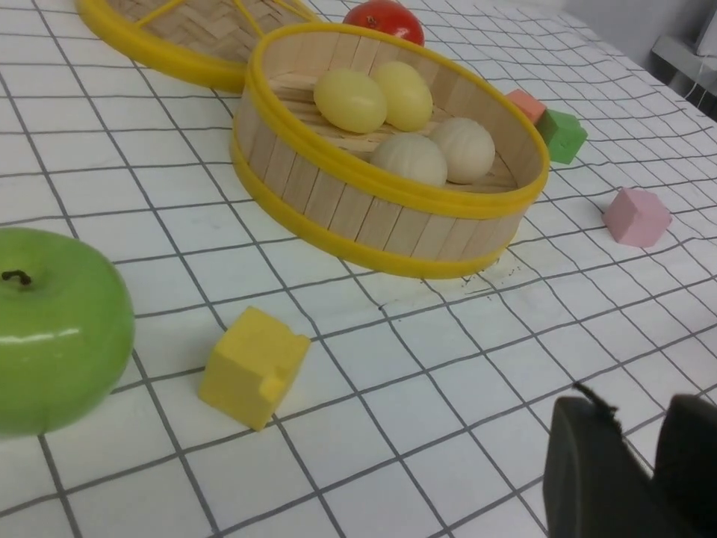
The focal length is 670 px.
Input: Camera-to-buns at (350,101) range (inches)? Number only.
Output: 18.0
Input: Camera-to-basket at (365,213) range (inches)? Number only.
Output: 15.8
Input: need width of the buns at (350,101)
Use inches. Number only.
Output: 2.1
